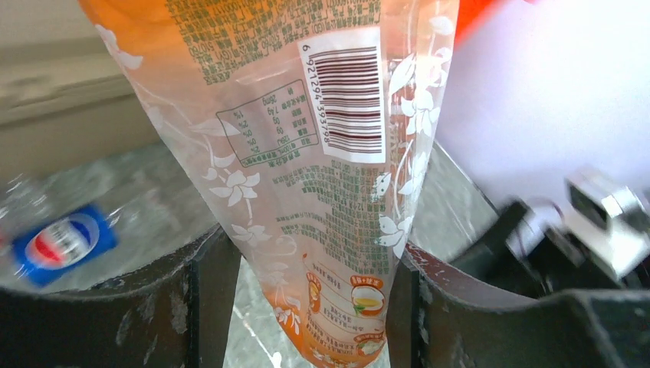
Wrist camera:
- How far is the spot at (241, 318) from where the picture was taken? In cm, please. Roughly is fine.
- 41 cm
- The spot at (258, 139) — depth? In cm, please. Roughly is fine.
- 9 cm
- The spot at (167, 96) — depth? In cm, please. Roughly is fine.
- 8 cm
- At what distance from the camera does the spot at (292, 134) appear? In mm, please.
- 87 mm
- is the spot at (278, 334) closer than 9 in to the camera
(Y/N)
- N
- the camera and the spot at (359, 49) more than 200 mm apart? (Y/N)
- N
